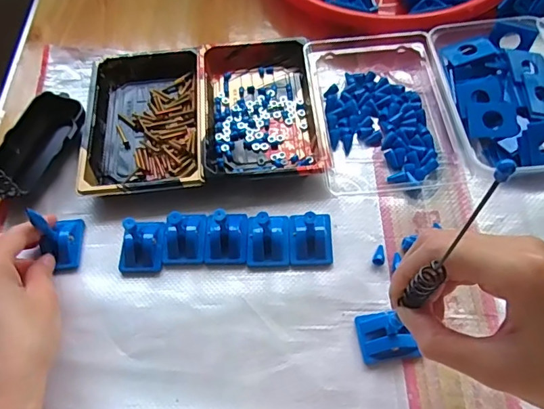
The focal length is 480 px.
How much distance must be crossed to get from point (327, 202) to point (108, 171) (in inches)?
8.00

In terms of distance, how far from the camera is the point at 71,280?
1.275ft

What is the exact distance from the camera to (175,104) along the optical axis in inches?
18.52

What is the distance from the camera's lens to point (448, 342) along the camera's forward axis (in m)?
0.25

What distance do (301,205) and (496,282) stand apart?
20.9 centimetres

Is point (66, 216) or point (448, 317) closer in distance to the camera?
point (448, 317)

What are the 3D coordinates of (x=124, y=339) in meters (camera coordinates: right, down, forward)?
(-0.111, 0.102, 0.360)

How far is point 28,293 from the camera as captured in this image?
0.32 m

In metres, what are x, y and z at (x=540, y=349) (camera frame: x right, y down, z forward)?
(0.127, 0.068, 0.226)

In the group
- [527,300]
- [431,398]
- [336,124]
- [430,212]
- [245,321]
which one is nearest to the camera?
[527,300]

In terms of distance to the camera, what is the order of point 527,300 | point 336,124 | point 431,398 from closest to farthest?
point 527,300
point 431,398
point 336,124

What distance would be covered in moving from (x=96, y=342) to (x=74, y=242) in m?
0.09

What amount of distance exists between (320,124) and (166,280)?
198 mm

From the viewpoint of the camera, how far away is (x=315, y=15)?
19.72 inches

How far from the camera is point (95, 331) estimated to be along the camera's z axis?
363 mm

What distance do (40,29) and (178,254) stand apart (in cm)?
34.8

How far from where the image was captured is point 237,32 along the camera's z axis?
523 millimetres

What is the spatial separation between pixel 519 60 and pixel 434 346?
317mm

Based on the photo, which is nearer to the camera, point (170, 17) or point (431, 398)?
point (431, 398)

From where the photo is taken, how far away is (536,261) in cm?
22.0

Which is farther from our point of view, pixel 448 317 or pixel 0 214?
pixel 0 214

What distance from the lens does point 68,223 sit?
1.319 ft

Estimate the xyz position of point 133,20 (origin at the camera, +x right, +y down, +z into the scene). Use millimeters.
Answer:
(-159, -211, 547)
